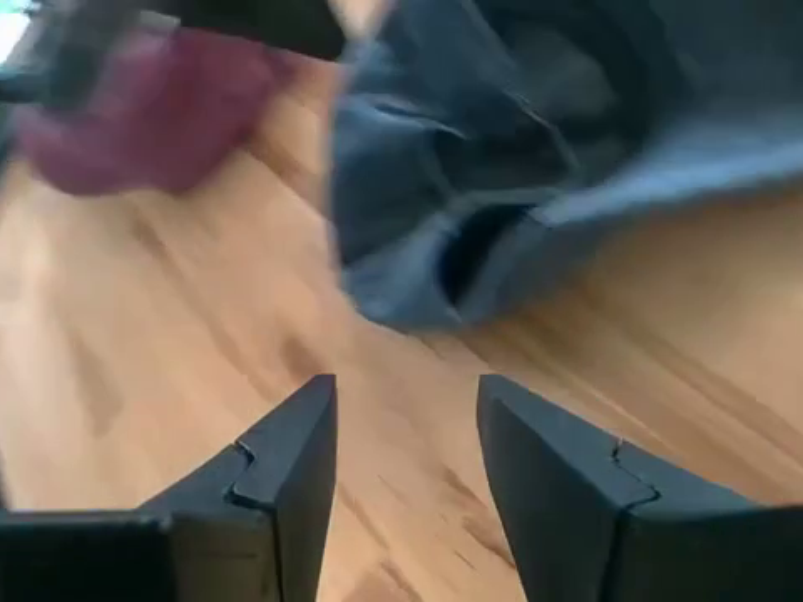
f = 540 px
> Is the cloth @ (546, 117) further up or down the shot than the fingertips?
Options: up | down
up
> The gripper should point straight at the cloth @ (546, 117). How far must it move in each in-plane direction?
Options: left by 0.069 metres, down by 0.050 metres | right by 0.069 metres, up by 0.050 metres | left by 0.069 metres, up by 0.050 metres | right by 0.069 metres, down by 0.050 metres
right by 0.069 metres, up by 0.050 metres
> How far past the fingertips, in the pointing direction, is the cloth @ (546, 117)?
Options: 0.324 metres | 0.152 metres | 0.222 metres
0.152 metres
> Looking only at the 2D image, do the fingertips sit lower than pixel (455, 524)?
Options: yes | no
no
